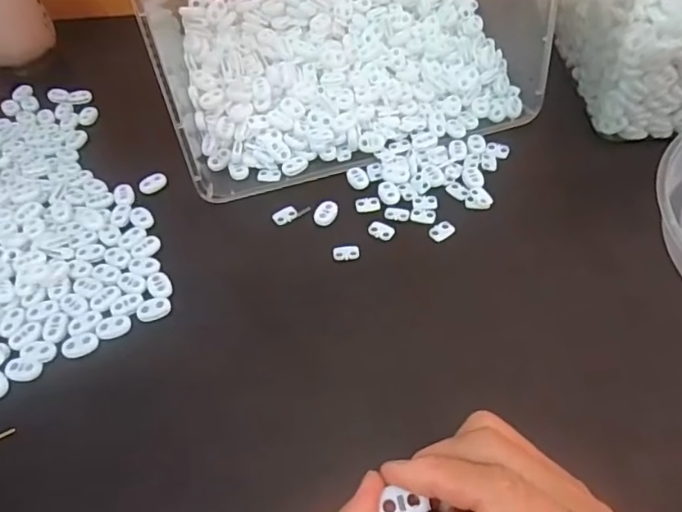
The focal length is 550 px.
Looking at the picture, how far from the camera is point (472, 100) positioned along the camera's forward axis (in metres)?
0.481

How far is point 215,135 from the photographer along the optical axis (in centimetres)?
45.3

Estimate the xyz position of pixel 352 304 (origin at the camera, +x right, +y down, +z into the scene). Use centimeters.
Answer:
(0.8, 3.3, 37.2)

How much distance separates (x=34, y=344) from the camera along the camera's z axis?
1.195ft

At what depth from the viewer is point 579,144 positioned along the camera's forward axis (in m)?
0.465

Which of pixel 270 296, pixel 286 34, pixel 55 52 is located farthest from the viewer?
pixel 55 52

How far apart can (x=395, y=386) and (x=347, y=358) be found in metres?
0.034

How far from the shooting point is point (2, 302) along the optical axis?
0.381m

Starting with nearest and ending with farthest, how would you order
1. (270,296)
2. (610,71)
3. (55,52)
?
(270,296)
(610,71)
(55,52)

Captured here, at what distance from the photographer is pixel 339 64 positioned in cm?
47.2

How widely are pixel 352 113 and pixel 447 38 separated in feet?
0.395

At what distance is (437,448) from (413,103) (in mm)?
328

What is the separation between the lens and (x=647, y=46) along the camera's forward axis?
38.7 cm

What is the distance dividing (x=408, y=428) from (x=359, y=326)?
0.240ft

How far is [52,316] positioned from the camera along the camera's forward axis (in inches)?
14.88

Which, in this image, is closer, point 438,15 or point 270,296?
point 270,296

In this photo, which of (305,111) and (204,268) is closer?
(204,268)

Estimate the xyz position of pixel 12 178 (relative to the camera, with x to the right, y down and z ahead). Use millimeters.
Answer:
(-276, -65, 466)

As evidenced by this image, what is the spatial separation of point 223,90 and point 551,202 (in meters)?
0.276

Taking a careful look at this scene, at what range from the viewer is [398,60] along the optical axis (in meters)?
0.486

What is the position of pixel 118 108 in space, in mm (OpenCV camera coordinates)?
(-213, -141, 531)

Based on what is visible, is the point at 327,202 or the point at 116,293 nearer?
the point at 116,293

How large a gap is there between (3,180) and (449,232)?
0.370m
